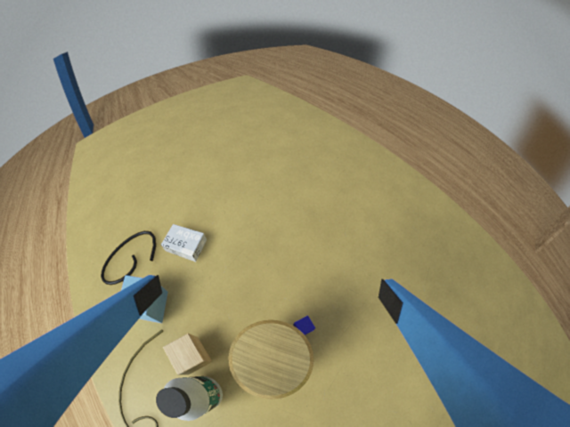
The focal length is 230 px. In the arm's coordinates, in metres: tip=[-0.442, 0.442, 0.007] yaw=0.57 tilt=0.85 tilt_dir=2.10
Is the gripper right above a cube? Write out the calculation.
Cube: at (305, 325)
Going straight down, the gripper lands at: (270, 327)
Offset right in the image ≈ 0.042 m
Offset up in the image ≈ 0.017 m
Image right, in the arm's axes = (cos(yaw), sin(yaw)) = (cos(0.57), sin(0.57)) = (0.842, 0.540)
Image up, in the arm's axes = (-sin(yaw), cos(yaw)) = (-0.540, 0.842)
Move = offset right × image right + offset up × image up = 0.042 × (0.842, 0.540) + 0.017 × (-0.540, 0.842) = (0.026, 0.037) m
Target = tip + move = (-0.442, 0.442) + (0.026, 0.037) = (-0.416, 0.479) m
Length of the move = √(0.026² + 0.037²) = 0.045 m
Lined up (within 0.02 m)? 0.045 ≥ 0.02, so no
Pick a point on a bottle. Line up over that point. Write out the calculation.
Bottle: at (189, 398)
Going straight down, the gripper lands at: (270, 327)
Offset right in the image ≈ -0.073 m
Offset up in the image ≈ -0.077 m
Image right, in the arm's axes = (cos(yaw), sin(yaw)) = (cos(0.57), sin(0.57)) = (0.842, 0.540)
Image up, in the arm's axes = (-sin(yaw), cos(yaw)) = (-0.540, 0.842)
Move = offset right × image right + offset up × image up = -0.073 × (0.842, 0.540) + (-0.077) × (-0.540, 0.842) = (-0.020, -0.104) m
Target = tip + move = (-0.442, 0.442) + (-0.020, -0.104) = (-0.462, 0.338) m
Length of the move = √((-0.020)² + (-0.104)²) = 0.106 m
Lined up before the move (within 0.02 m)? 0.106 ≥ 0.02, so no
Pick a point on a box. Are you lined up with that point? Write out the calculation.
Box: at (184, 242)
Going straight down, the gripper lands at: (270, 327)
Offset right in the image ≈ -0.141 m
Offset up in the image ≈ 0.133 m
Image right, in the arm's axes = (cos(yaw), sin(yaw)) = (cos(0.57), sin(0.57)) = (0.842, 0.540)
Image up, in the arm's axes = (-sin(yaw), cos(yaw)) = (-0.540, 0.842)
Move = offset right × image right + offset up × image up = -0.141 × (0.842, 0.540) + 0.133 × (-0.540, 0.842) = (-0.191, 0.036) m
Target = tip + move = (-0.442, 0.442) + (-0.191, 0.036) = (-0.633, 0.478) m
Length of the move = √((-0.191)² + 0.036²) = 0.194 m
Lined up (within 0.02 m)? 0.194 ≥ 0.02, so no
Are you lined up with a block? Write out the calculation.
Block: at (187, 354)
Going straight down, the gripper lands at: (270, 327)
Offset right in the image ≈ -0.098 m
Offset up in the image ≈ -0.033 m
Image right, in the arm's axes = (cos(yaw), sin(yaw)) = (cos(0.57), sin(0.57)) = (0.842, 0.540)
Image up, in the arm's axes = (-sin(yaw), cos(yaw)) = (-0.540, 0.842)
Move = offset right × image right + offset up × image up = -0.098 × (0.842, 0.540) + (-0.033) × (-0.540, 0.842) = (-0.065, -0.081) m
Target = tip + move = (-0.442, 0.442) + (-0.065, -0.081) = (-0.507, 0.361) m
Length of the move = √((-0.065)² + (-0.081)²) = 0.104 m
Lined up (within 0.02 m)? 0.104 ≥ 0.02, so no
